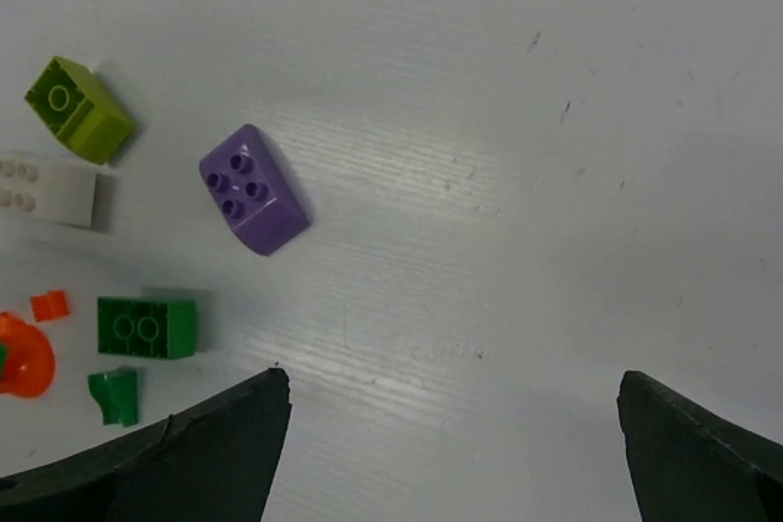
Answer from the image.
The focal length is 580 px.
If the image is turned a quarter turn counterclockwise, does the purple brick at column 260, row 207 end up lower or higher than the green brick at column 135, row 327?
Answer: higher
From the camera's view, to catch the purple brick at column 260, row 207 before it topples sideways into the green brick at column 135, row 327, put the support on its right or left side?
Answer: left
